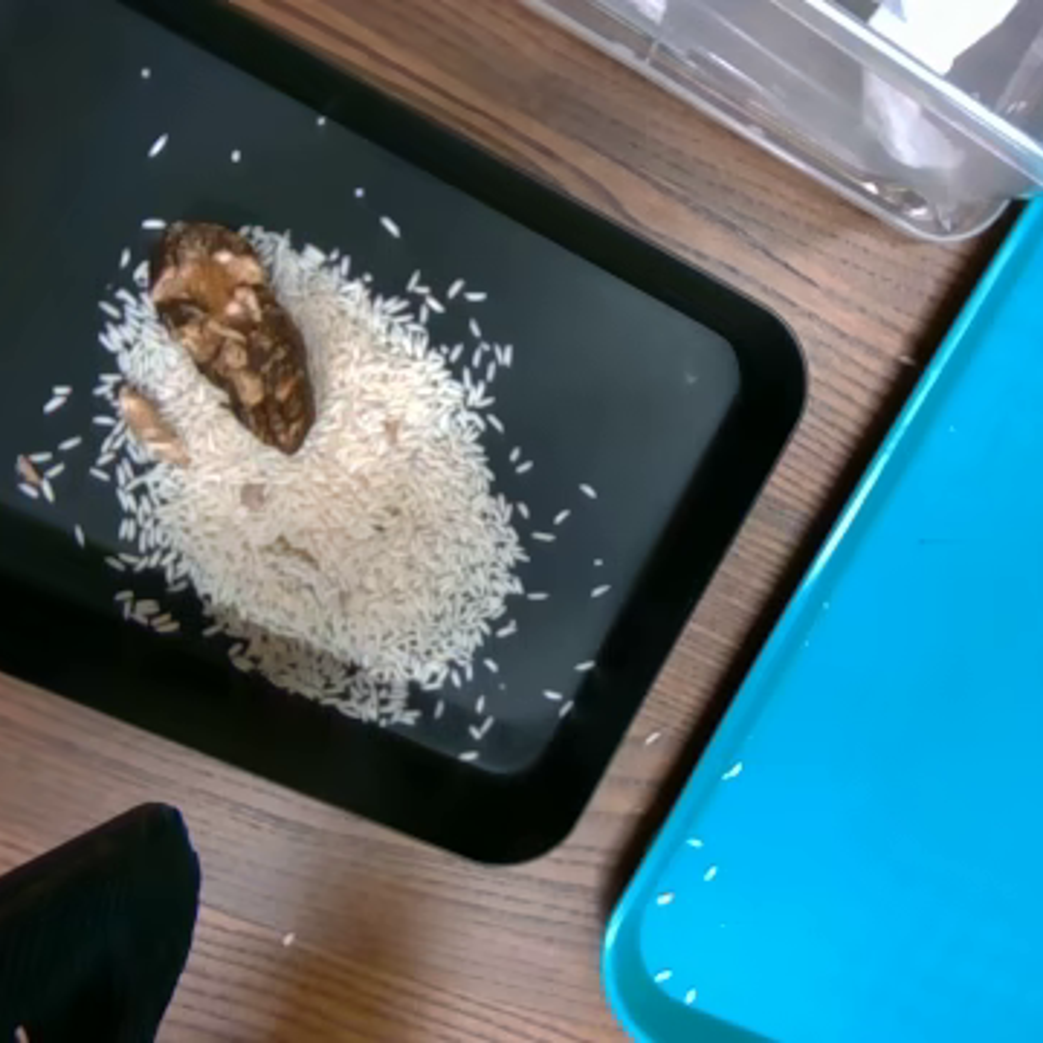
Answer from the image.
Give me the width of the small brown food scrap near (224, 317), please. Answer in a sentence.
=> A gripper closing on the small brown food scrap near (224, 317) needs an opening of about 1.1in.
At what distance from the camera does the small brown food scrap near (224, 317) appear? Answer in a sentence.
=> From the viewpoint of this photo, the small brown food scrap near (224, 317) is 10.1in away.
